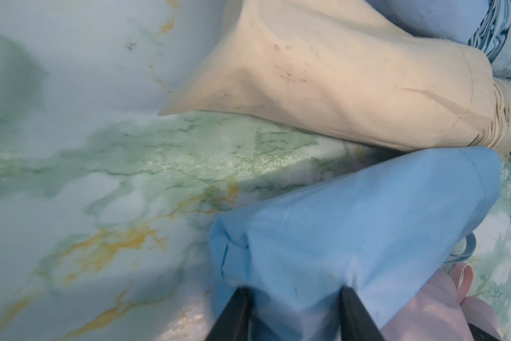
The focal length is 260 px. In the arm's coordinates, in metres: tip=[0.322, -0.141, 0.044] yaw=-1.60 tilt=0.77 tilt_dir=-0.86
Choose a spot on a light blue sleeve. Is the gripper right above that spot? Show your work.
Light blue sleeve: at (369, 230)
Where the gripper would land: (288, 302)
Error right in the picture ≈ 0.028 m
Error up in the picture ≈ 0.024 m
Picture right, in the arm's axes = (cos(yaw), sin(yaw)) = (cos(-1.60), sin(-1.60)) = (-0.029, -1.000)
Picture up, in the arm's axes = (-sin(yaw), cos(yaw)) = (1.000, -0.029)
Move = error right × picture right + error up × picture up = 0.028 × (-0.029, -1.000) + 0.024 × (1.000, -0.029) = (0.023, -0.029) m
Target = tip + move = (0.322, -0.141) + (0.023, -0.029) = (0.345, -0.170) m
Length of the move = √(0.023² + (-0.029)²) = 0.037 m
Lined up (within 0.02 m)? 0.037 ≥ 0.02, so no
